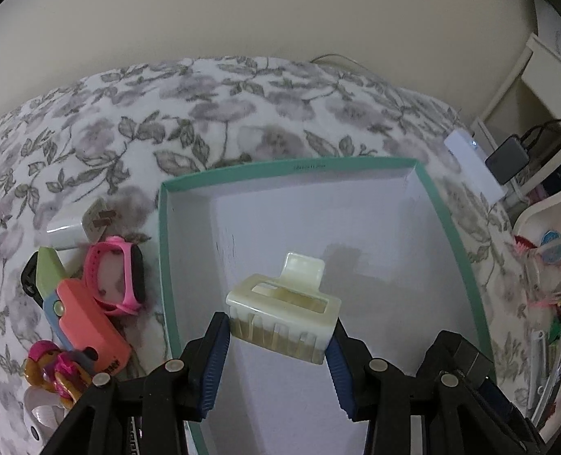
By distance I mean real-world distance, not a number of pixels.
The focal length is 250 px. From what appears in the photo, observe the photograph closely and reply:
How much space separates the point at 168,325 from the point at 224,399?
61mm

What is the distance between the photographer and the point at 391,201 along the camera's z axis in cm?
21.7

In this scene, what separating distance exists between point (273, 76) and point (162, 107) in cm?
15.1

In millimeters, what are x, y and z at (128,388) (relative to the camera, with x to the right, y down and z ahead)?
(-50, 51, 58)

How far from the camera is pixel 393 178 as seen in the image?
23.0cm

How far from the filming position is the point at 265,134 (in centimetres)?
23.7

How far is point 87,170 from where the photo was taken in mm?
198

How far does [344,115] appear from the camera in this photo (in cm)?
27.2

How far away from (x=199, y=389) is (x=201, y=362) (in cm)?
1.1

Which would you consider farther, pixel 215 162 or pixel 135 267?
pixel 215 162

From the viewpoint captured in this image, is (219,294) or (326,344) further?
(219,294)

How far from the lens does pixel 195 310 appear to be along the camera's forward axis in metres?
0.153

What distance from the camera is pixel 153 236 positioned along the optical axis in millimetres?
176

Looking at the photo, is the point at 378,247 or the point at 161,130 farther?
the point at 161,130

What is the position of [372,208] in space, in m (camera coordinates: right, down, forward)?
(0.080, -0.018, 0.210)

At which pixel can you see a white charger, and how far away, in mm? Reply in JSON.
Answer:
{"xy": [74, 228], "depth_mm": 136}

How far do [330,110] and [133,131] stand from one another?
22.6cm

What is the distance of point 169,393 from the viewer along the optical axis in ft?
0.181

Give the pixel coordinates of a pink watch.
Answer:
(122, 273)
